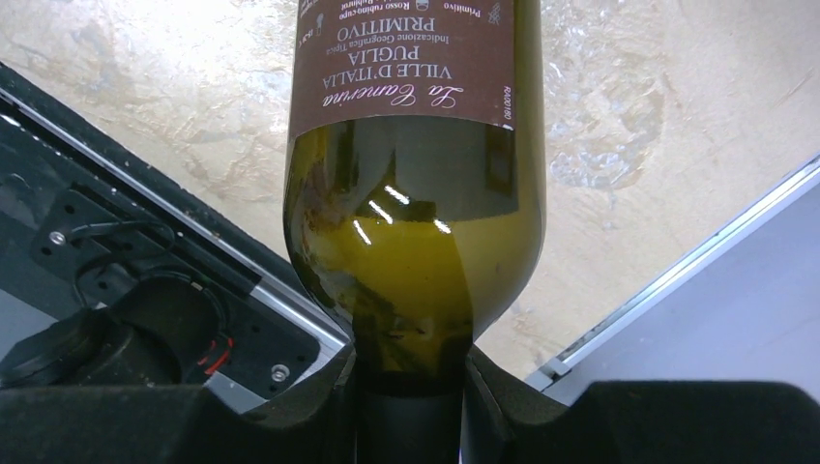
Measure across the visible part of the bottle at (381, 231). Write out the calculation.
Real size ≈ 6.6 cm
Opposite edges: (285, 231), (543, 231)
Size in the image = 543 - 285 = 258 px
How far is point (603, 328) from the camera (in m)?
0.318
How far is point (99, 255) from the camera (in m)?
0.283
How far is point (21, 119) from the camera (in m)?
0.255
